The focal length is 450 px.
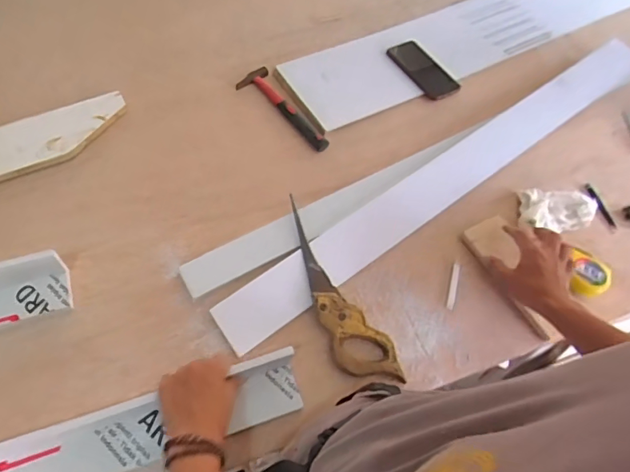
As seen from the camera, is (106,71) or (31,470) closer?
(31,470)

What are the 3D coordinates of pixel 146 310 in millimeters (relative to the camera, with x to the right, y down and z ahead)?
(-268, 117, 684)

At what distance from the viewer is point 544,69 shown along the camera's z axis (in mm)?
1068

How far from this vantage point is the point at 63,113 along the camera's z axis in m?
0.776

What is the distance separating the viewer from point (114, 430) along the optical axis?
22.85 inches

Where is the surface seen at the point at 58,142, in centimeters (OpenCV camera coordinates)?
(-48.8, -17.7, 77.2)

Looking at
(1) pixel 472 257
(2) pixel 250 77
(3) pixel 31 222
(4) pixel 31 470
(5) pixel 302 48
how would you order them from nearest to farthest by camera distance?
(4) pixel 31 470, (3) pixel 31 222, (1) pixel 472 257, (2) pixel 250 77, (5) pixel 302 48

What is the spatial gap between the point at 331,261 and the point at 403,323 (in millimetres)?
145

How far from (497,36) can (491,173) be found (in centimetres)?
38.6

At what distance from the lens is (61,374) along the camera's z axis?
2.035ft

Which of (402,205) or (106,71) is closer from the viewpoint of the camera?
(402,205)

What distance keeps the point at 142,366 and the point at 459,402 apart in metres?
0.467

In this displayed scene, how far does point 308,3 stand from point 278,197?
1.719 feet

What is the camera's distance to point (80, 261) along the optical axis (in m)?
0.696

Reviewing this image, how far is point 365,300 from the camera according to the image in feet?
2.442

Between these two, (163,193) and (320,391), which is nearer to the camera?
(320,391)

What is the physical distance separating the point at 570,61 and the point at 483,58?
0.659ft

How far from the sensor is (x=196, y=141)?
845 mm

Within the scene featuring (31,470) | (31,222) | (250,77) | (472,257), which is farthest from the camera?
(250,77)

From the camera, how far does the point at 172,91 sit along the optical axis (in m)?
0.893

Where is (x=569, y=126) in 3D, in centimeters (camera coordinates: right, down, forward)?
(49.4, -22.3, 98.5)

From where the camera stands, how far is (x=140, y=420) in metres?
0.593

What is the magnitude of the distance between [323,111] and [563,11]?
64.7 centimetres
